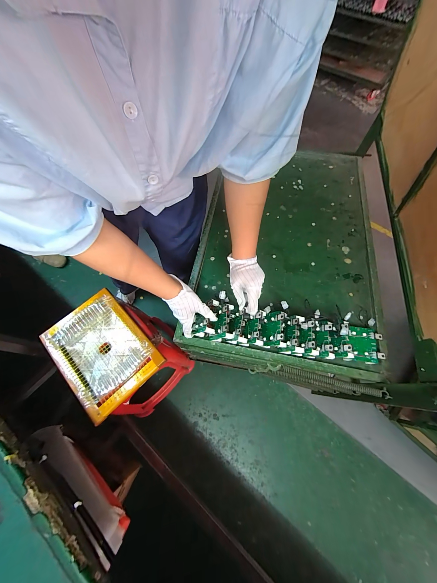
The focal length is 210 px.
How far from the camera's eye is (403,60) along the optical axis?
0.57m

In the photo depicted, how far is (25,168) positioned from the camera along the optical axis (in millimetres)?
203

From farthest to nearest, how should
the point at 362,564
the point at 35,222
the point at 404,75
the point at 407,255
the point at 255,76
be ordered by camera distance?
the point at 362,564, the point at 404,75, the point at 407,255, the point at 35,222, the point at 255,76

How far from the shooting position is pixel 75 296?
124.7 centimetres

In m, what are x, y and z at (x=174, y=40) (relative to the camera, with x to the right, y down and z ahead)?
(-0.035, -0.202, 0.170)

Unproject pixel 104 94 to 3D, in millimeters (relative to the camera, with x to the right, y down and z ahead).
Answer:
(-98, -169, 183)

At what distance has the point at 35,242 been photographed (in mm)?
254

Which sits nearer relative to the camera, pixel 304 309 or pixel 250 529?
pixel 304 309

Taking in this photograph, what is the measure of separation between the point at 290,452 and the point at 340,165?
1.23 metres

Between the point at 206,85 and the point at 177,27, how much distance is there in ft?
0.14

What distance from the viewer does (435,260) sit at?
409 millimetres

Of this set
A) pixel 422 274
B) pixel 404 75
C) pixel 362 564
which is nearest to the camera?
pixel 422 274

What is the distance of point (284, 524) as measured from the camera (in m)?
0.87

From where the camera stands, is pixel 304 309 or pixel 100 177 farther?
pixel 304 309

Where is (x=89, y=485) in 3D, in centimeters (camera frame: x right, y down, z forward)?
(-34.9, 52.5, 56.6)

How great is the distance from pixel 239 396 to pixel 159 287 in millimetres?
823

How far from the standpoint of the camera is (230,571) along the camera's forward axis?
2.348 feet

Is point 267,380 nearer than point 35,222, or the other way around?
point 35,222

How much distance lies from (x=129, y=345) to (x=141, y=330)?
0.09 meters

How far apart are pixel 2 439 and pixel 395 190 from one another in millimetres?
1044

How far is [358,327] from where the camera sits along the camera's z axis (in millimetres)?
551

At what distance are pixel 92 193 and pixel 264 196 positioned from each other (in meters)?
0.29

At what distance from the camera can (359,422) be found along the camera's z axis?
39.55 inches
